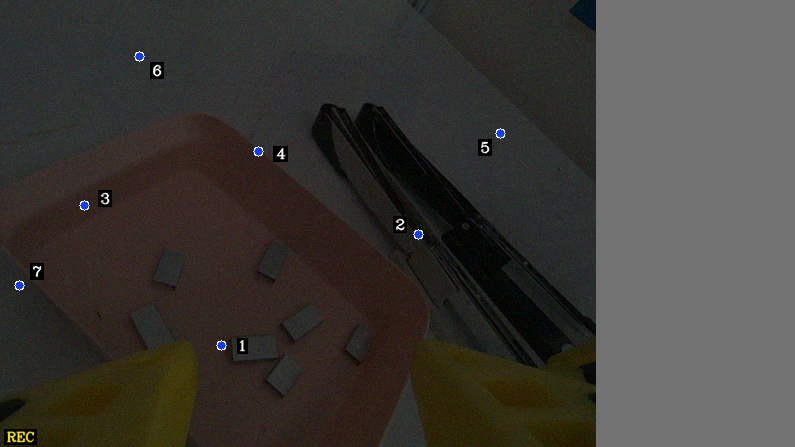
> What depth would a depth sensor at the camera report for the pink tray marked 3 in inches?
7.3in.
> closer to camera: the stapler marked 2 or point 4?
Point 4.
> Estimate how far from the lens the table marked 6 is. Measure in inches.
11.5in.
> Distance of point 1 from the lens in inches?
7.2in.
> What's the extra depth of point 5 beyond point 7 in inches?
13.1in.
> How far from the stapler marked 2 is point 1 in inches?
6.1in.
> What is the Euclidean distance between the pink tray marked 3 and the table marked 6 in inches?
6.6in.
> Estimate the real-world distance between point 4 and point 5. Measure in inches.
16.5in.
